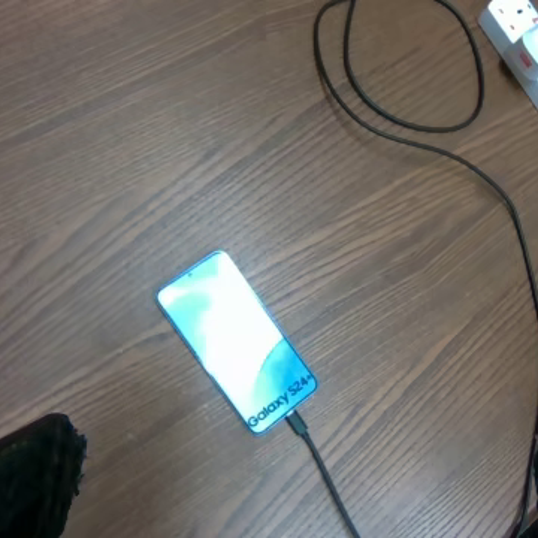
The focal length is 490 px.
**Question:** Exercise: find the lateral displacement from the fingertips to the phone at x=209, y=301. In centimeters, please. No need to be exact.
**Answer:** left: 10

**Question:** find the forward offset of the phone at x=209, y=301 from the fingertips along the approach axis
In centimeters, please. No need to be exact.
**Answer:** 31

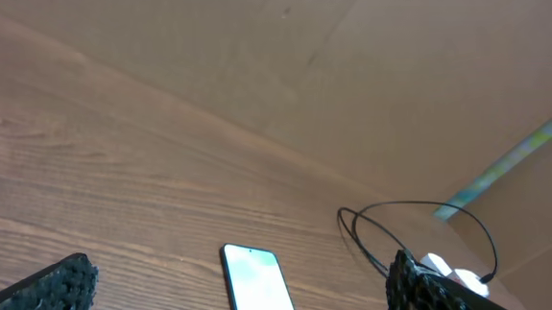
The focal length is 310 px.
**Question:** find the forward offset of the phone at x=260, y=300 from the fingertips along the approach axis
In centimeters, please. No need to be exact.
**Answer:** 15

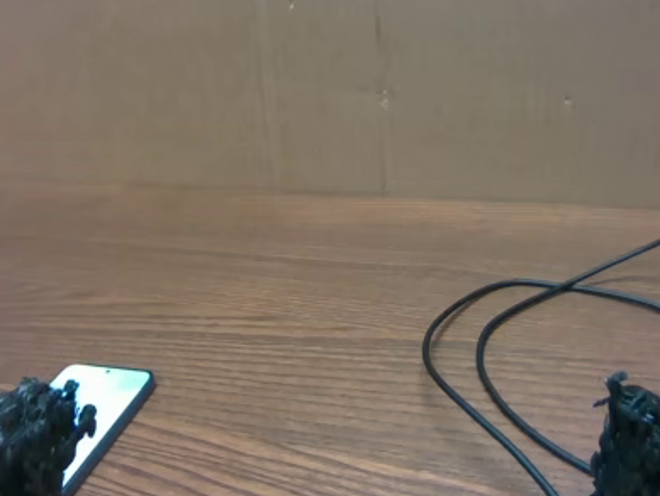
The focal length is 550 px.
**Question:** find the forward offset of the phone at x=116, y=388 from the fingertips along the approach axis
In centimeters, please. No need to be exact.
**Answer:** 22

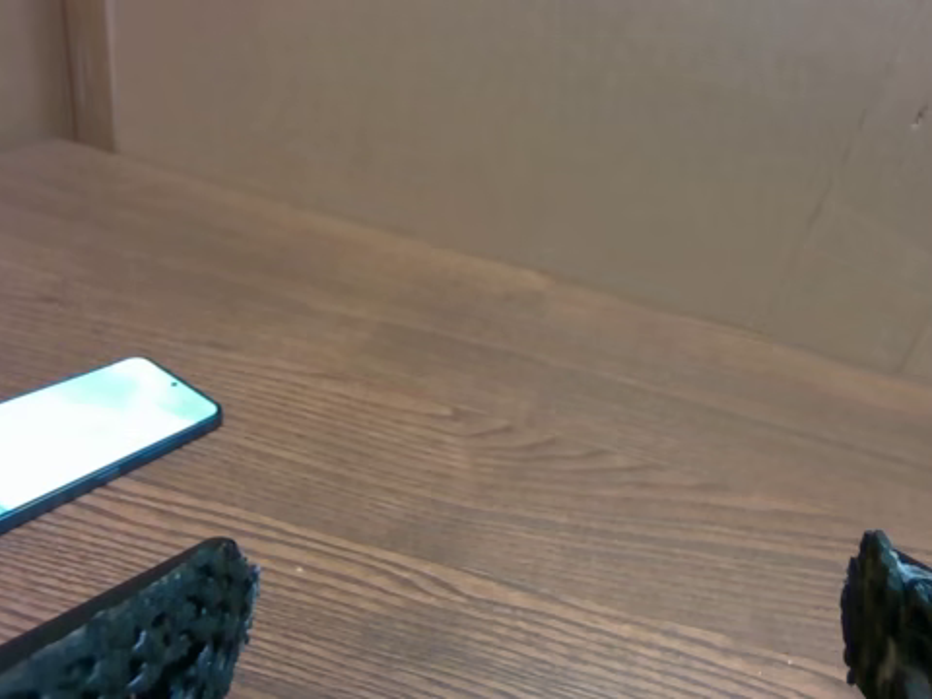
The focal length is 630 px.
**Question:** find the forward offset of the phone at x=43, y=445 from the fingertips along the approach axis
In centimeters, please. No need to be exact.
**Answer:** 17

